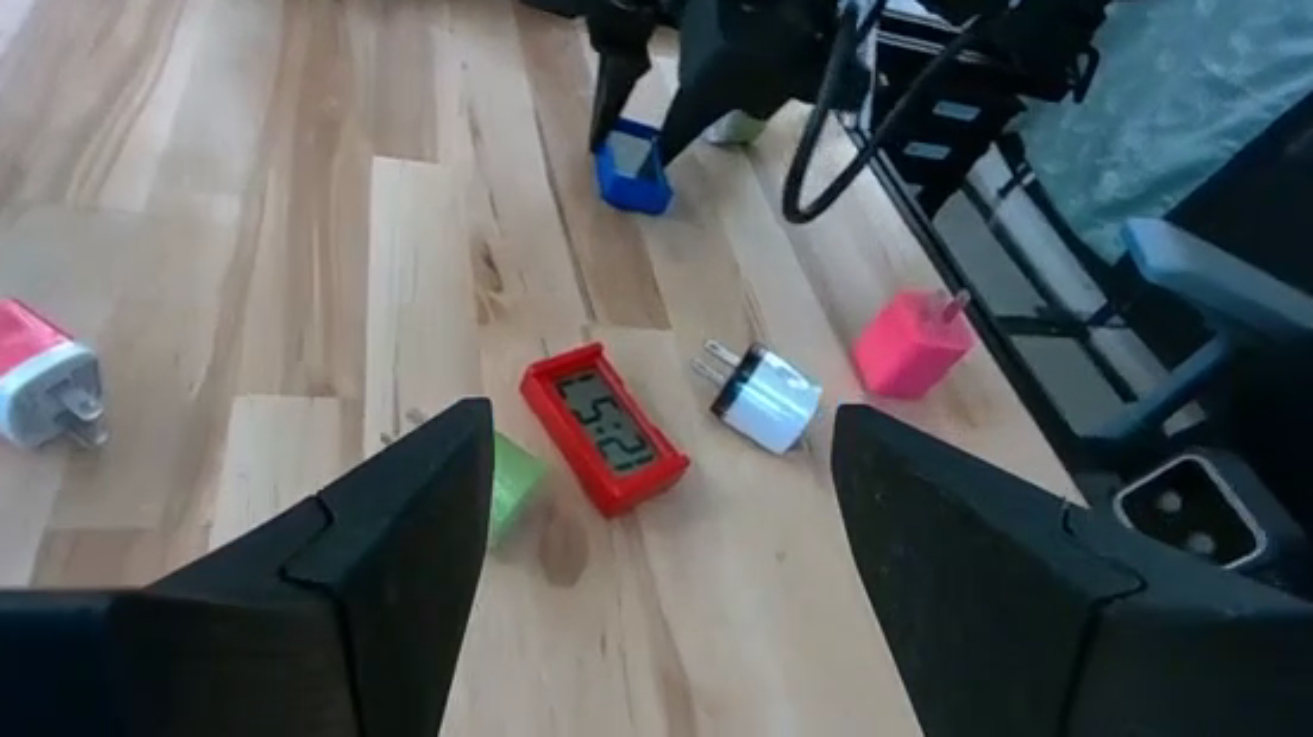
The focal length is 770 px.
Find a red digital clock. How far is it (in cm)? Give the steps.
Position in the image: (602, 426)
Edge pixels: (558, 355), (651, 498)
Apparent span = sqrt((651 - 558)^2 + (498 - 355)^2) = 171 px
True span ≈ 6.5 cm
Depth = focal length * true span / apparent span = 770 * 6.5 / 171 = 29.3 cm
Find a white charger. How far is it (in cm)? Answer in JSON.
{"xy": [762, 398], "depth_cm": 30.2}
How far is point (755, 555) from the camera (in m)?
0.28
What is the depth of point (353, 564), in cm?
6.2
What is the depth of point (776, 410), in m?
0.30
